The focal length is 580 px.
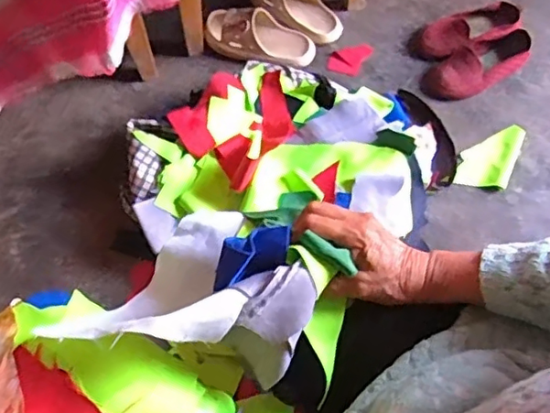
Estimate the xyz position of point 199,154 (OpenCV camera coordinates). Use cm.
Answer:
(-12.5, -8.6, 96.7)

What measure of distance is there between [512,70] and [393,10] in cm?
27.5

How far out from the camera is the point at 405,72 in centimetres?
113.7

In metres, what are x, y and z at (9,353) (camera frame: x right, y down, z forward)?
(-0.209, 0.116, 0.467)

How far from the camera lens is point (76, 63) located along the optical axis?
3.159 ft

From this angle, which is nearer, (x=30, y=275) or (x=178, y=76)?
(x=30, y=275)

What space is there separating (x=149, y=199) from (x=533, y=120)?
0.723 m

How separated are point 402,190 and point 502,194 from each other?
0.738 ft

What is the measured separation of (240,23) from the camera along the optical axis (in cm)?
109.5

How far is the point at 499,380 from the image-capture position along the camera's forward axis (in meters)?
0.426

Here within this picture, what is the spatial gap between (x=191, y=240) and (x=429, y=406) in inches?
9.84

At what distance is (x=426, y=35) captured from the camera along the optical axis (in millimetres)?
1151

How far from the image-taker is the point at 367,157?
3.095 ft

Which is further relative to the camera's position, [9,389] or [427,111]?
[427,111]

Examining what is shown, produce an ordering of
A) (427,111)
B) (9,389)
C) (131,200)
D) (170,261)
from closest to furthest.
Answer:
1. (9,389)
2. (170,261)
3. (131,200)
4. (427,111)

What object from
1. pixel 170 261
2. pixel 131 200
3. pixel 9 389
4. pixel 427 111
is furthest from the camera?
pixel 427 111

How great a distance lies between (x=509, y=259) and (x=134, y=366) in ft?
1.029

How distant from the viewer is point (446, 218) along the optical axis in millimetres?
1004

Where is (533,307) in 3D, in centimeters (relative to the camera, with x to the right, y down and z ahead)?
(20.1, 7.8, 44.6)

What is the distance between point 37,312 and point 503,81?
962 mm

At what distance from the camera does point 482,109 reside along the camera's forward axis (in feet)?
3.624

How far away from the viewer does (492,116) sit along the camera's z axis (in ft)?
3.610

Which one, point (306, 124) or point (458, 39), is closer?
point (306, 124)
